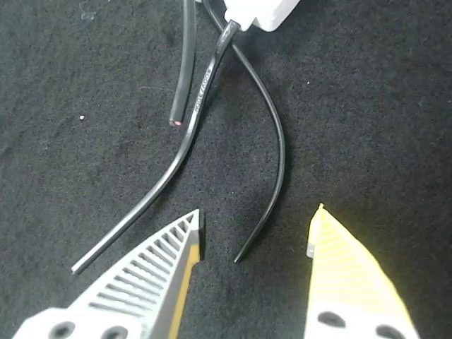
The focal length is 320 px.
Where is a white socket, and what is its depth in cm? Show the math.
Location: (258, 10)
Opposite edges: (224, 16), (288, 16)
Size in the image = 288 - 224 = 64 px
Real size ≈ 2.7 cm
Distance = focal length × real size / size in the image = 320 × 2.7 / 64 = 13.5 cm
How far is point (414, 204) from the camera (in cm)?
12.9
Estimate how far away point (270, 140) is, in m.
0.143
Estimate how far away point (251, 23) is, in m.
0.138
